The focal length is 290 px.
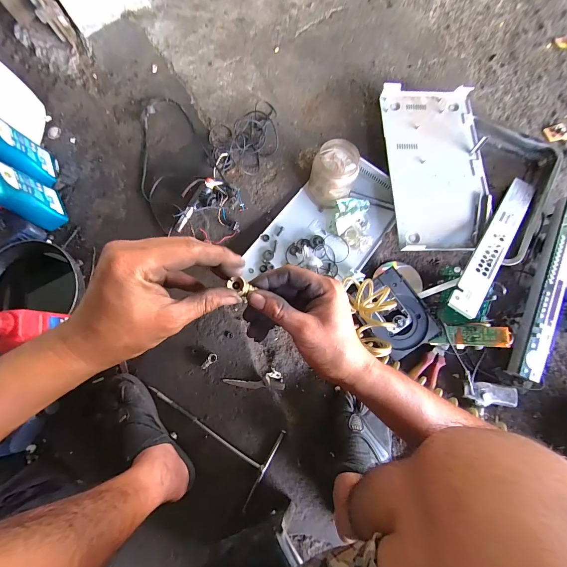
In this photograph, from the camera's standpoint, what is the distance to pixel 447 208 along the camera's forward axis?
0.670 m

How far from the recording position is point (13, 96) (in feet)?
2.458

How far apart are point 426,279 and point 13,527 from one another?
2.513ft

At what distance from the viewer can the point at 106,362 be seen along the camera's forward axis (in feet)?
0.752

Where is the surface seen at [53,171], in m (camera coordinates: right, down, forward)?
(-0.612, -0.298, 0.764)

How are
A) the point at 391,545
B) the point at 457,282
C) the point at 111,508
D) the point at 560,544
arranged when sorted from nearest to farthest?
the point at 560,544 < the point at 391,545 < the point at 111,508 < the point at 457,282

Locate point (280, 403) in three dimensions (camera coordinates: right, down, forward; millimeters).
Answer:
(-6, 262, 629)

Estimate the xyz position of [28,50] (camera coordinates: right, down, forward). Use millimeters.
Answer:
(-761, -695, 857)

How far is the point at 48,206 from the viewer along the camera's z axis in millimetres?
703

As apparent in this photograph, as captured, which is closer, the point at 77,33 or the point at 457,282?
the point at 457,282

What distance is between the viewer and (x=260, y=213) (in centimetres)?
71.8

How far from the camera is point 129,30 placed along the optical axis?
2.705 ft

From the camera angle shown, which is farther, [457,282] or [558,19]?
[558,19]

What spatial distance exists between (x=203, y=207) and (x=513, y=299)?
0.759 m

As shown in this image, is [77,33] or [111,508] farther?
[77,33]

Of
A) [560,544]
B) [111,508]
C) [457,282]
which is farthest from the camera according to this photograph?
[457,282]

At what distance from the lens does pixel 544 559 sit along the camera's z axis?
0.122 meters

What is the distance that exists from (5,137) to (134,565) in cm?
97.8

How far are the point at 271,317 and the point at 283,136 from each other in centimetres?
63.8

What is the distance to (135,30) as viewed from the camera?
82.3 cm

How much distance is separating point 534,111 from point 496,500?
101.1 cm

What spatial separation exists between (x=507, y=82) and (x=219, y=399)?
112.0cm

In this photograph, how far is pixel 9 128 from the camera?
66.7 cm
